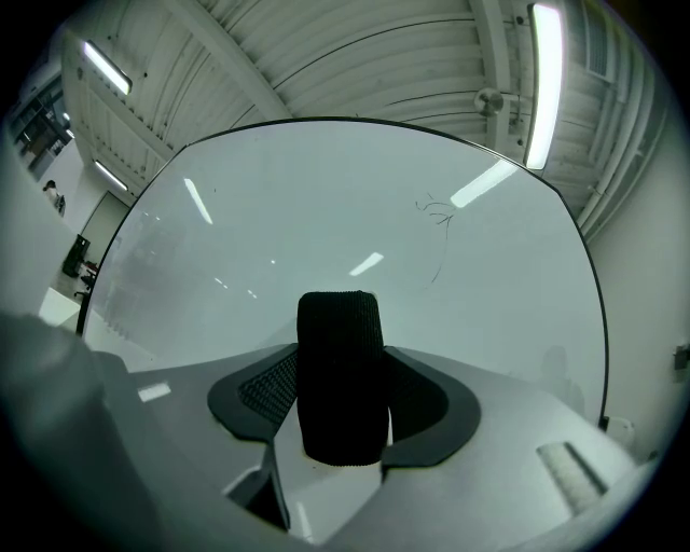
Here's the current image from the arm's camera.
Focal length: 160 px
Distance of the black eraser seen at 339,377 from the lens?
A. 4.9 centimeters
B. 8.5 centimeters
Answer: B
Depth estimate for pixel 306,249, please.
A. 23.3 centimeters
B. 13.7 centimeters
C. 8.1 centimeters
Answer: B
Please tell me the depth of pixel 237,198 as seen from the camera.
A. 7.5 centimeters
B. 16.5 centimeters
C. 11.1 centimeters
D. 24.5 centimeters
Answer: B
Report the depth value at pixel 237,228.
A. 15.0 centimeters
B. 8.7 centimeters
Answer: A
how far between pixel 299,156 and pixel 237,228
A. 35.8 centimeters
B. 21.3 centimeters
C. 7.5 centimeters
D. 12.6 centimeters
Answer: D
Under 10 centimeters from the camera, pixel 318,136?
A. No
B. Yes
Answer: A
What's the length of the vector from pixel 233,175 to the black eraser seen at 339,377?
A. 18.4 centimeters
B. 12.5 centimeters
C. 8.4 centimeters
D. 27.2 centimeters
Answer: D
